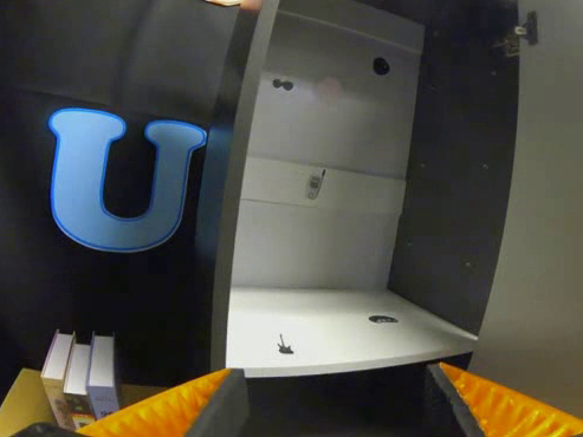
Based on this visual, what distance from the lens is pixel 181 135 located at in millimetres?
719

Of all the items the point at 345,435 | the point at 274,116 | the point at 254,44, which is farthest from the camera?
the point at 274,116

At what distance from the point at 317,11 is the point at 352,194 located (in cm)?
39.9

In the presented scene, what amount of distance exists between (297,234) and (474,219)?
30.1 centimetres

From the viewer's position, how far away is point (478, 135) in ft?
1.692

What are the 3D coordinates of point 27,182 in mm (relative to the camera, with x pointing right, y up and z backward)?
(-526, 69, -616)

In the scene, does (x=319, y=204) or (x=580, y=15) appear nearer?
(x=580, y=15)

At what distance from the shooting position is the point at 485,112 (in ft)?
1.637

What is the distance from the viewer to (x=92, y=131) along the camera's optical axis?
2.147 feet

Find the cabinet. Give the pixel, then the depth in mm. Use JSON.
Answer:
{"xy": [337, 154], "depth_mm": 660}

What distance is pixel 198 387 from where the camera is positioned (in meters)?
0.133

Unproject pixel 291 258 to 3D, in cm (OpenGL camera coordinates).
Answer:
(-0.1, -8.0, -66.7)

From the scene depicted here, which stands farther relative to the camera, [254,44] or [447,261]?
[447,261]

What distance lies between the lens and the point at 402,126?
684 millimetres

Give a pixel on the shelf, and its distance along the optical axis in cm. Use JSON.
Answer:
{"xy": [337, 331], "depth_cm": 49.3}

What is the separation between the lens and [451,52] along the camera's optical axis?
57.9cm

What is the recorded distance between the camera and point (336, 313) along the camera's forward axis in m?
0.568

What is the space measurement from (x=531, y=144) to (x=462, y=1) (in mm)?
314

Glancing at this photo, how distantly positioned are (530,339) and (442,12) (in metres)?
0.630
